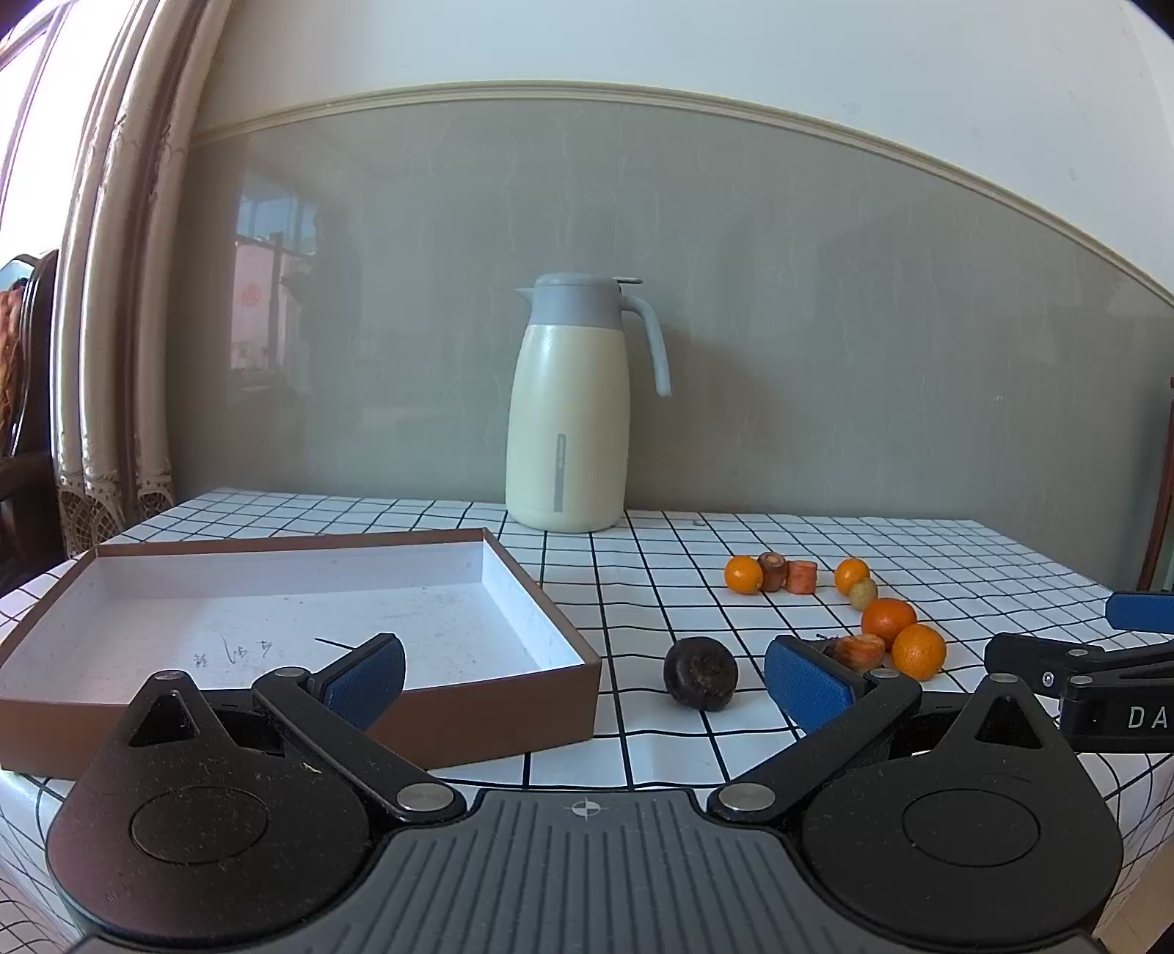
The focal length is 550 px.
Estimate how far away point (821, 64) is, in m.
0.579
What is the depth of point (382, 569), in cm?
40.6
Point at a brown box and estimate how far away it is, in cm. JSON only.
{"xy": [136, 614], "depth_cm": 29.8}
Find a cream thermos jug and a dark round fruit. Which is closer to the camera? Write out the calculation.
Cream thermos jug: pixel (572, 402), depth ~ 55.2 cm
Dark round fruit: pixel (698, 667), depth ~ 28.9 cm
Depths: 28.9 < 55.2
Answer: dark round fruit
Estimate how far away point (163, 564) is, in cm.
32.5
